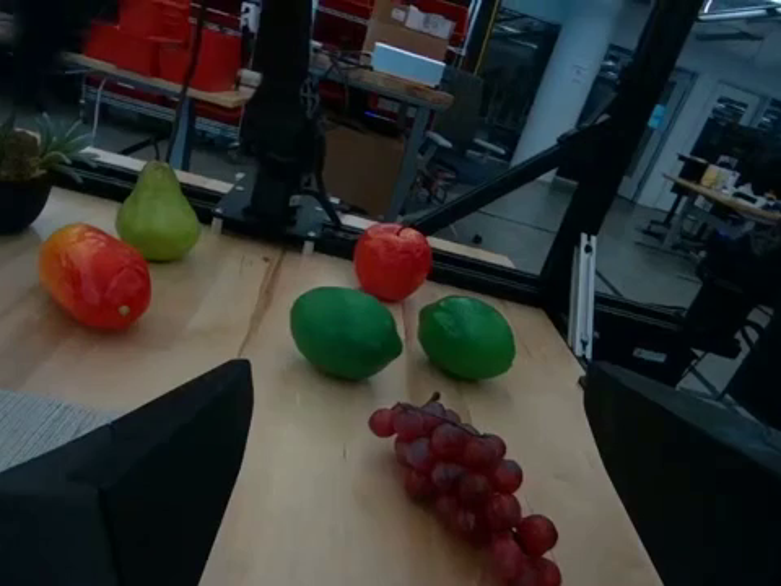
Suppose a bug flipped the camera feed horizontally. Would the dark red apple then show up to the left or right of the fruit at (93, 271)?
left

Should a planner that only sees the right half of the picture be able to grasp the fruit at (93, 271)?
no

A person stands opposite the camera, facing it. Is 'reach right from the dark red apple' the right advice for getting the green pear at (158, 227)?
yes

